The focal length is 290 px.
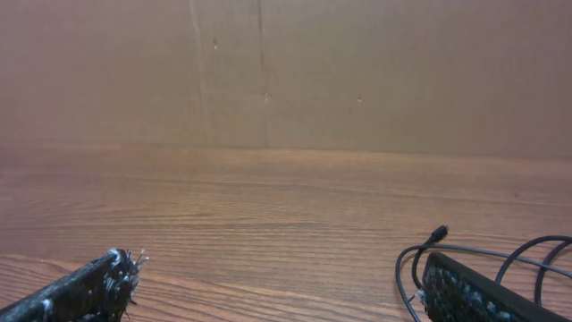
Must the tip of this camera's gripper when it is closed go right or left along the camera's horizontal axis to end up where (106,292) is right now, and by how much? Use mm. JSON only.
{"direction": "left", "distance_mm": 50}

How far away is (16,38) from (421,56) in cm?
89.3

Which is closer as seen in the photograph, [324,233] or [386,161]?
[324,233]

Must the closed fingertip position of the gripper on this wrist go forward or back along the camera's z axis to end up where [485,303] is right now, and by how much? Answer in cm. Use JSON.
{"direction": "back", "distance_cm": 2.9}

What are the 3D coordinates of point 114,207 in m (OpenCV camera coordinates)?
(-0.274, 0.077, 0.469)

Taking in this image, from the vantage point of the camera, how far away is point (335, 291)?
0.996 ft

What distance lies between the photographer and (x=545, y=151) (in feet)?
1.823

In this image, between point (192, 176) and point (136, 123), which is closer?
point (192, 176)

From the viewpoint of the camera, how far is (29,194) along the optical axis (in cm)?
52.0

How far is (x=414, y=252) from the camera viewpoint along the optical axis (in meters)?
0.347

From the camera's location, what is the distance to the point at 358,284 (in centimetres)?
30.9

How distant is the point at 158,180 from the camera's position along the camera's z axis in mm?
549

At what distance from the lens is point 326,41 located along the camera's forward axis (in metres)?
0.551

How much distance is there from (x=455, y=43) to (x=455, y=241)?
0.356 m

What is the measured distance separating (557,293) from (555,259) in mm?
57

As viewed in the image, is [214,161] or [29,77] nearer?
[214,161]

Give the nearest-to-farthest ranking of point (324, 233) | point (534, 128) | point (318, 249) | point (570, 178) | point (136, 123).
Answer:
point (318, 249)
point (324, 233)
point (570, 178)
point (534, 128)
point (136, 123)

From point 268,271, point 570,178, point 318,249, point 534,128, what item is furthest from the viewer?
point 534,128

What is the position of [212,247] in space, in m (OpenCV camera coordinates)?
(-0.092, 0.113, 0.374)

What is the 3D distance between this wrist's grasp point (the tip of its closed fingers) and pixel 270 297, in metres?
0.233

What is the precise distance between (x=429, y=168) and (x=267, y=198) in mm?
308

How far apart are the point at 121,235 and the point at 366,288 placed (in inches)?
13.04

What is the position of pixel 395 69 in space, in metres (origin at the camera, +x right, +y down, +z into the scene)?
(0.212, -0.171, 0.547)

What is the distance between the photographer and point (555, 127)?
535 mm

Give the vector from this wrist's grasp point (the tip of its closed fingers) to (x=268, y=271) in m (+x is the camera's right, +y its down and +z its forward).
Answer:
(-0.017, 0.094, 0.239)

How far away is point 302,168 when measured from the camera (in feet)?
1.841

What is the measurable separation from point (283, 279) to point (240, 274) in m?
0.050
